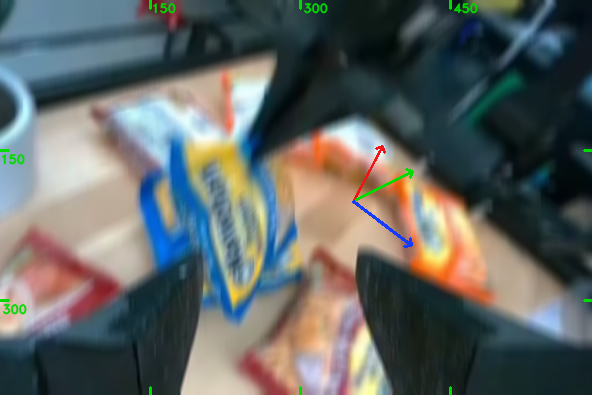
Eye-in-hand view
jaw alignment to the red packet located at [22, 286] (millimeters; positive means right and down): -145, 66
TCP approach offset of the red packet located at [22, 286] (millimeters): 85
